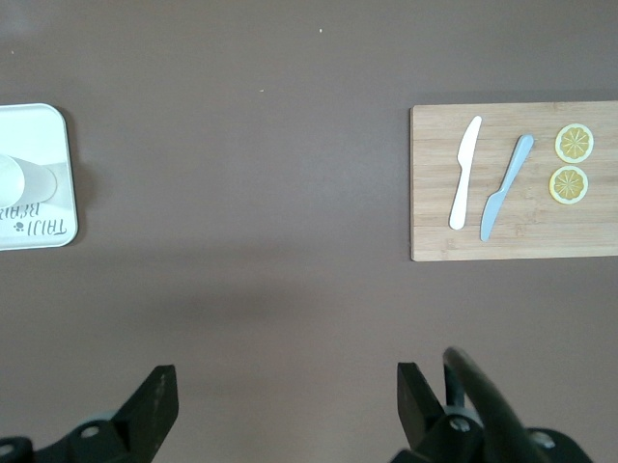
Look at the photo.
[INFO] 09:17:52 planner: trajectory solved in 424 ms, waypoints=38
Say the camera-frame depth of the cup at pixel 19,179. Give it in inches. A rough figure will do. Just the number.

21

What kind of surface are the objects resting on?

They are resting on a plain, smooth grey-brown surface.

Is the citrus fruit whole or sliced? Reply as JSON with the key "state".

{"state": "sliced"}

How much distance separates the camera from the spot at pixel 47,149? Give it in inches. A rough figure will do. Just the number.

23

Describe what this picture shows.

A wooden board with two knives and two lemon slices sits at the right, a white tray with a white cup is at the left, and black gripper parts show along the bottom edge.

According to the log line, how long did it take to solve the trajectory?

424 ms

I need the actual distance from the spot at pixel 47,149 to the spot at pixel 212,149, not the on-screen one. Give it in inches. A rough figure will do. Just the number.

10

